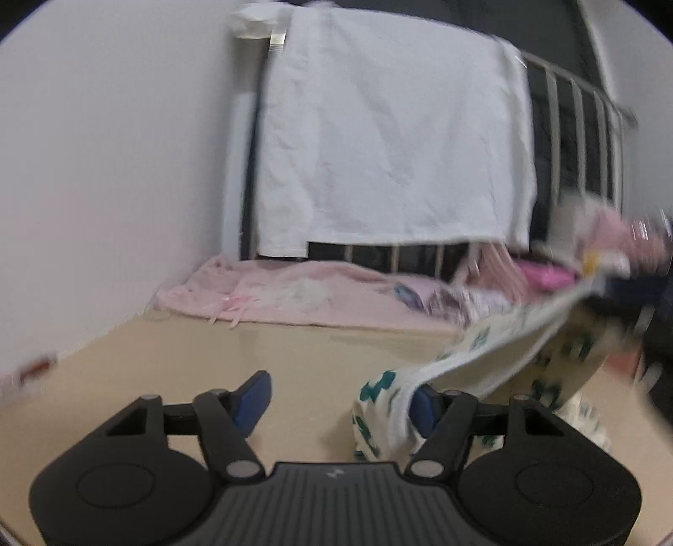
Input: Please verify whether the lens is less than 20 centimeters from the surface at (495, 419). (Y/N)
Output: Y
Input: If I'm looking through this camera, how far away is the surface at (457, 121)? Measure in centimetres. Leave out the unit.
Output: 73.7
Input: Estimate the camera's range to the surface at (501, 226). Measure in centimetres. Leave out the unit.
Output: 78.8
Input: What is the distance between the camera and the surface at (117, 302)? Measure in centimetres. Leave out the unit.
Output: 47.6
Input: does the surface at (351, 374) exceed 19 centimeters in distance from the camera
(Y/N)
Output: Y
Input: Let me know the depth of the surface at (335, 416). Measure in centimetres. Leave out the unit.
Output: 31.5
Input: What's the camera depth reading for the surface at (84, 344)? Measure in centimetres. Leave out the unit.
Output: 36.0
